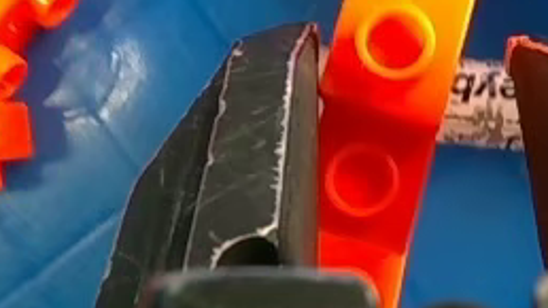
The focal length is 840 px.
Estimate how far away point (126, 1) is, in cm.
14.6
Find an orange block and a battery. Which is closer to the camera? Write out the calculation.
Orange block: at (400, 7), depth ≈ 10.0 cm
Battery: at (478, 105), depth ≈ 13.2 cm
Compare the depths: 10.0 < 13.2
Answer: orange block
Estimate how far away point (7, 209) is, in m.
0.14
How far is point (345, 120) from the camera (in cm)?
10.3
